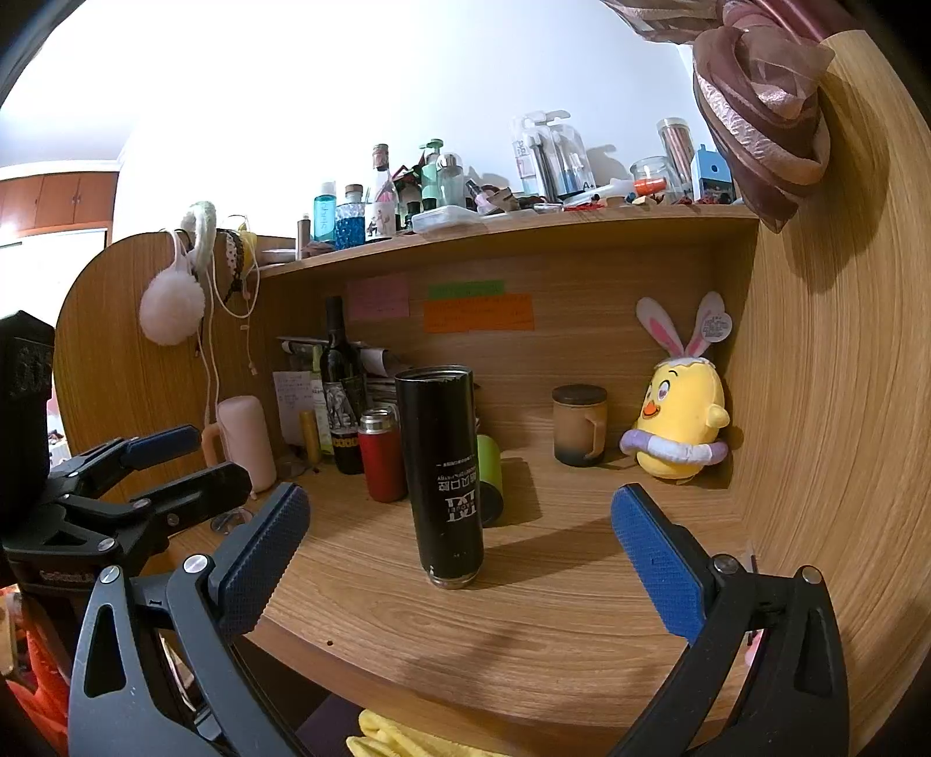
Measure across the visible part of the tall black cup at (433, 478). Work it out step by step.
Physical size: about 5.9 cm
Opposite edges: (407, 481), (477, 474)
Size in the image = sqrt((477 - 407)^2 + (481 - 474)^2) = 70 px
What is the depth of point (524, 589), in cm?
30.5
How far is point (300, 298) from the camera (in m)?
0.69
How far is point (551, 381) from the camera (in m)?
0.62
